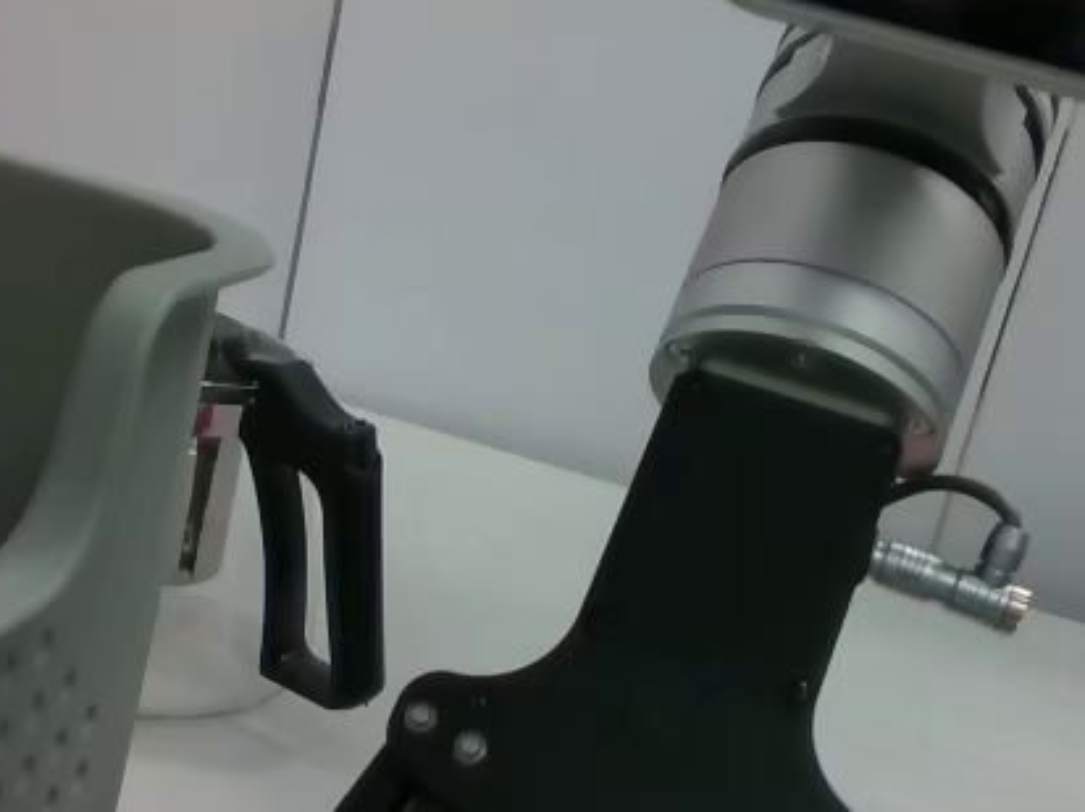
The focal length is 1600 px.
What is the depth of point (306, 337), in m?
0.913
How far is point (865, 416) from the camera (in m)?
0.264
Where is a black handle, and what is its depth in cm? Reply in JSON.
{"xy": [298, 432], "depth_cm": 47.9}
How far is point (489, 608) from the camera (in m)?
0.662
